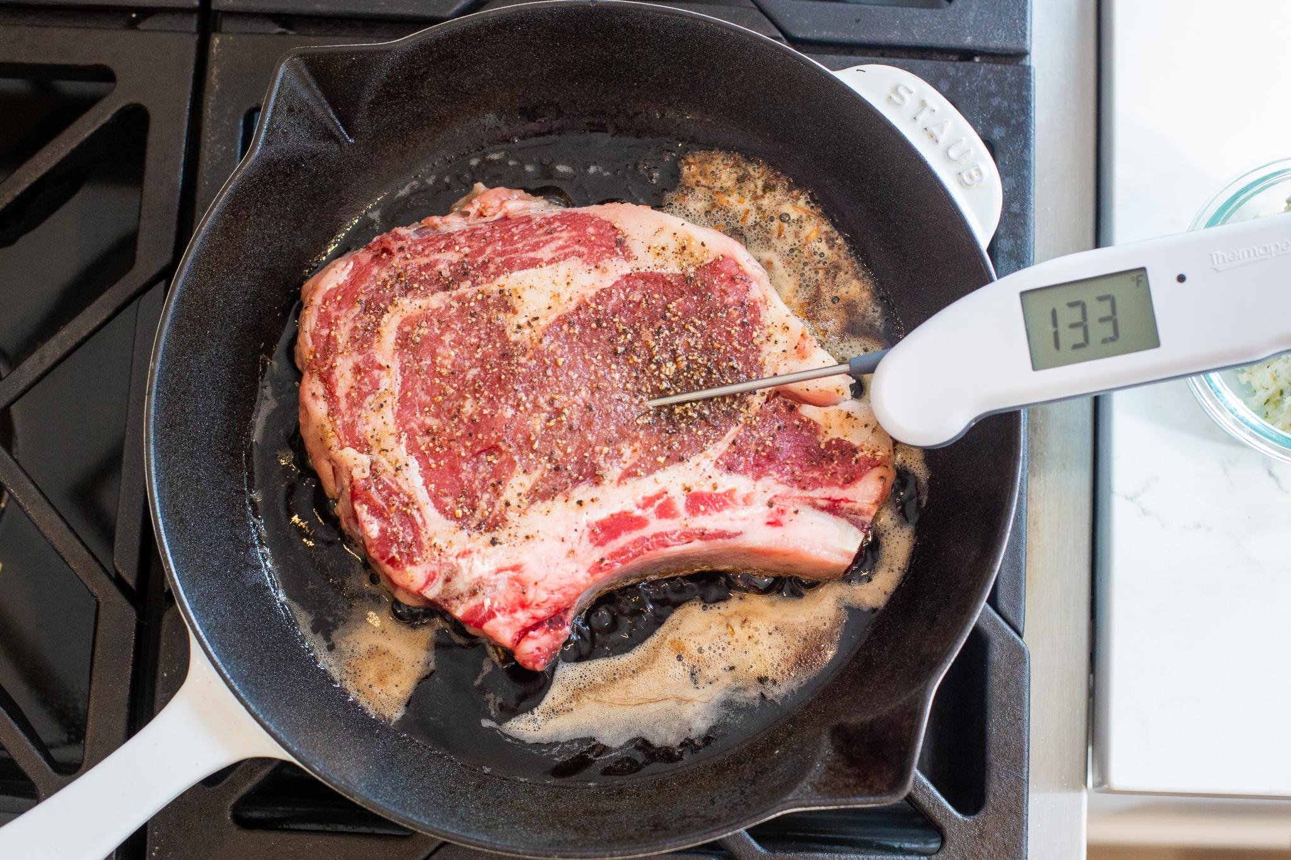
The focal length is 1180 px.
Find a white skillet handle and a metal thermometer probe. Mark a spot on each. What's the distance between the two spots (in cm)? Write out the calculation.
White skillet handle: pixel (936, 140), depth ≈ 39.5 cm
Metal thermometer probe: pixel (800, 375), depth ≈ 36.3 cm
Difference in the image plane ≈ 9.5 cm
Depth difference = 39.5 - 36.3 = 3.2 cm
Distance = sqrt(difference in the image plane^2 + depth difference^2) = sqrt(9.5^2 + 3.2^2) = 10.0 cm
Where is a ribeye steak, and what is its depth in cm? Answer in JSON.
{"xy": [565, 423], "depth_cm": 37.1}
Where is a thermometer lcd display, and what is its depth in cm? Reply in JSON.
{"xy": [1090, 319], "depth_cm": 33.3}
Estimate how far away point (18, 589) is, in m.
0.416
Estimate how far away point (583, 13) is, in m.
0.386
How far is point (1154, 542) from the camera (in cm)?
40.1
